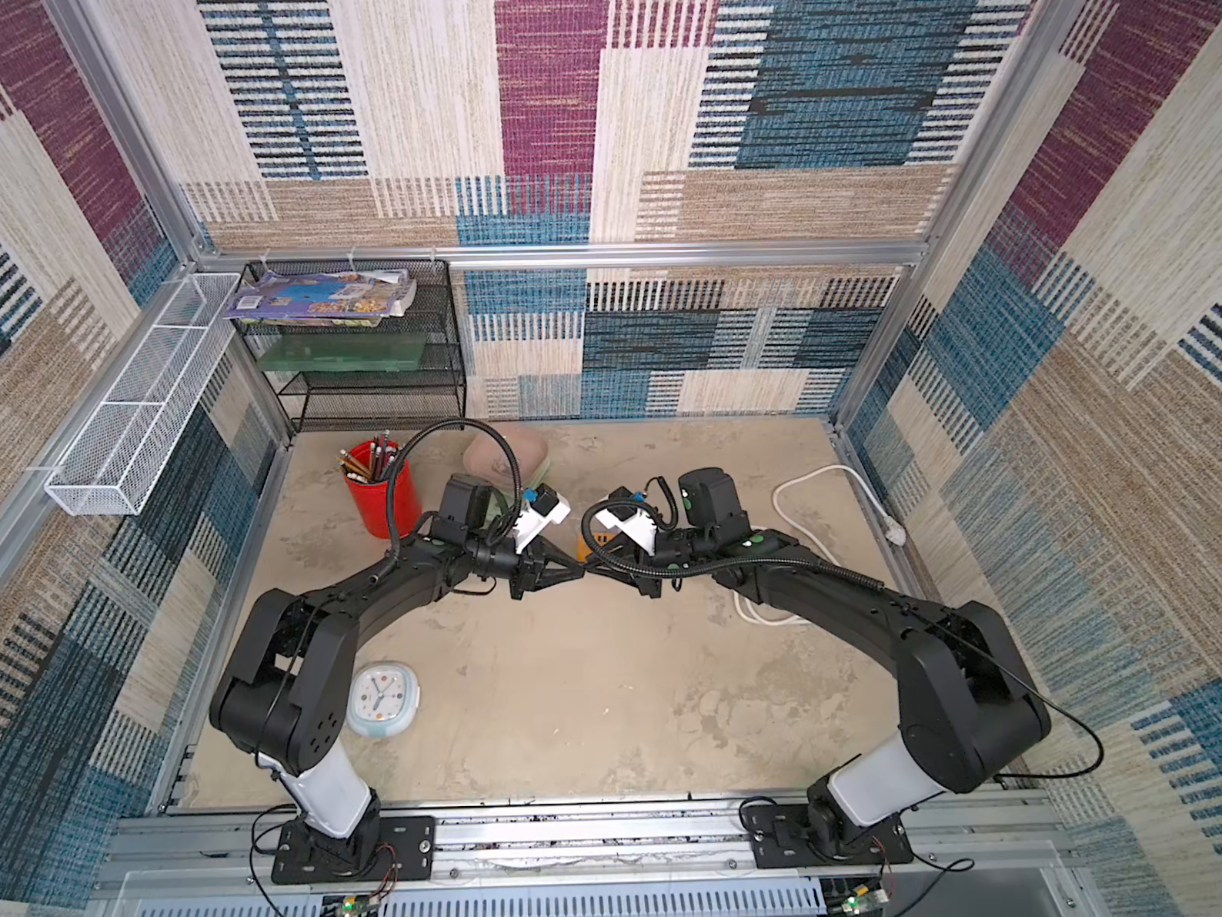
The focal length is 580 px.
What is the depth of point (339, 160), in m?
0.847
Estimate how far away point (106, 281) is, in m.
0.775
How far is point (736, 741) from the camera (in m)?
0.831
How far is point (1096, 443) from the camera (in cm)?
69.8
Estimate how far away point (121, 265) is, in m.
0.806
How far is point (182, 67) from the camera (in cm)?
75.4
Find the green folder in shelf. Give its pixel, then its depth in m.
(292, 352), 1.008 m
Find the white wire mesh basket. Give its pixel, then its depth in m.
(103, 471), 0.706 m
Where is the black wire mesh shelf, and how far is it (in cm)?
(406, 369), 95.1 cm
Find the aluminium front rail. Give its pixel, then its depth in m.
(1002, 865), 0.760 m
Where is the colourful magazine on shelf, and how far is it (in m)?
(362, 298), 0.830 m
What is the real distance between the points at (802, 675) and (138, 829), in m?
0.962
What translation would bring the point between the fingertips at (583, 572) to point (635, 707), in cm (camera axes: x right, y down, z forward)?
8.0, 20.9, 4.7
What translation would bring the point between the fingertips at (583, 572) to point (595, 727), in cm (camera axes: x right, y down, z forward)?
2.0, 22.9, 2.5
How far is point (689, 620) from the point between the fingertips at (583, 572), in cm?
24.7
